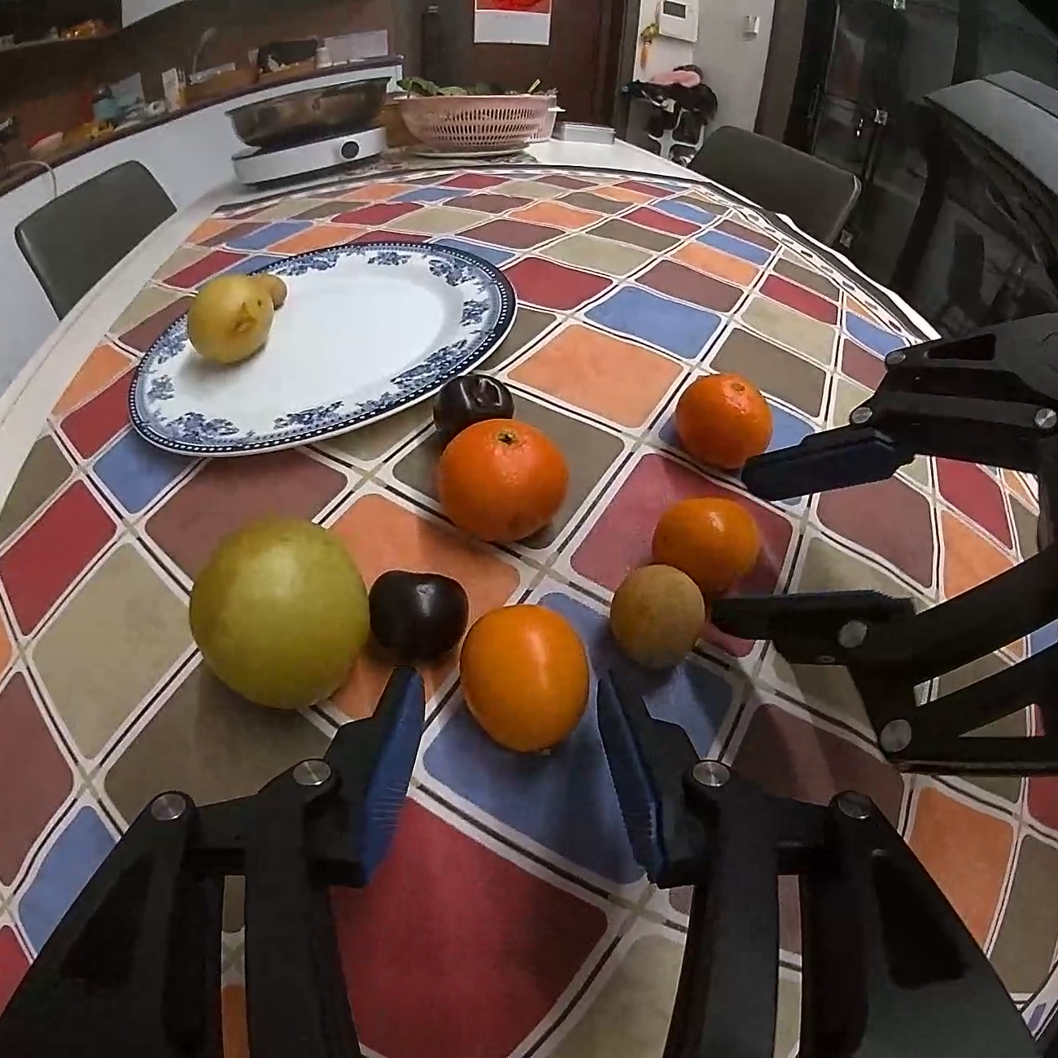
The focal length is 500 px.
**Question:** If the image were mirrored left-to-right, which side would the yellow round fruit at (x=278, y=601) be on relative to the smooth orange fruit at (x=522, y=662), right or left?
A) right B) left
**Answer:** A

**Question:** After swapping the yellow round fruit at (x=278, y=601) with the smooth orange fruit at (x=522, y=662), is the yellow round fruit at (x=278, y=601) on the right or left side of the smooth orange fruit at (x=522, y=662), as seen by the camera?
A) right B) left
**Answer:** A

